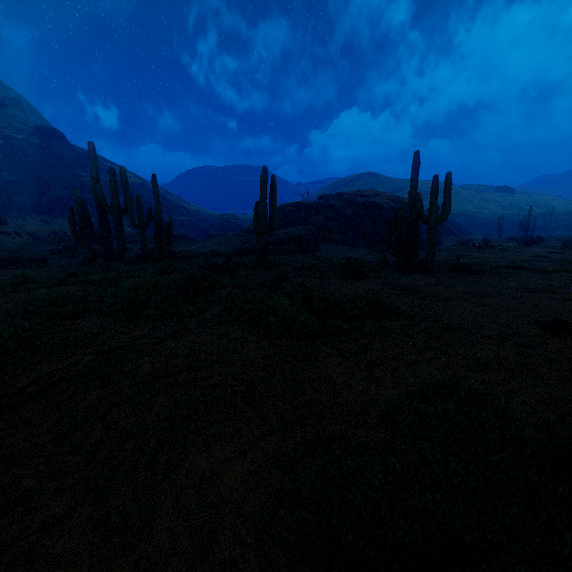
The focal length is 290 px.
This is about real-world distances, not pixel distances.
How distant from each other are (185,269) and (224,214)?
4184 centimetres

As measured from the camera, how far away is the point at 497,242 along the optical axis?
25.2 m

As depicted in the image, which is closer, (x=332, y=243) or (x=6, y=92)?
(x=332, y=243)

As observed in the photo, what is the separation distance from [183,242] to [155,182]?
42.0 ft

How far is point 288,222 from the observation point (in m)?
23.0

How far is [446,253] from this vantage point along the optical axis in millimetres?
15297

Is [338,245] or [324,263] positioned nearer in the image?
[324,263]

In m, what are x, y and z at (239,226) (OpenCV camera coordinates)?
(-7.31, -9.26, 44.56)

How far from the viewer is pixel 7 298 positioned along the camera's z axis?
19.3ft

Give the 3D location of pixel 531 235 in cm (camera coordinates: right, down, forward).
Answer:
(2914, -600, 3397)

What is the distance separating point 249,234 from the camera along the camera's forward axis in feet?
82.6

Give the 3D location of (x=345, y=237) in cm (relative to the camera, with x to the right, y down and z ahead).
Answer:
(435, -357, 2094)

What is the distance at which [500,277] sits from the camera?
8.01 metres

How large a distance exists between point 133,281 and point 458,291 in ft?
26.0

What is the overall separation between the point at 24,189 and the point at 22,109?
98.7 ft

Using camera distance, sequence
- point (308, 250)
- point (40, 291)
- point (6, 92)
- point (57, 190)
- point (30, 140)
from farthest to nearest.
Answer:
point (6, 92), point (30, 140), point (57, 190), point (308, 250), point (40, 291)

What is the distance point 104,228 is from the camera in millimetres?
14266

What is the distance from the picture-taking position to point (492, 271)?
932 cm

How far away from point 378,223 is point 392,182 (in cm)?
6780

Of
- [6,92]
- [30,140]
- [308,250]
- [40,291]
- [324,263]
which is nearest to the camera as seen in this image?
[40,291]

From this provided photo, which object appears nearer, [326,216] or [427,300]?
[427,300]

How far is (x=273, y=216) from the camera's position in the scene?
10.4 m

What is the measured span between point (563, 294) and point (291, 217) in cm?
1846
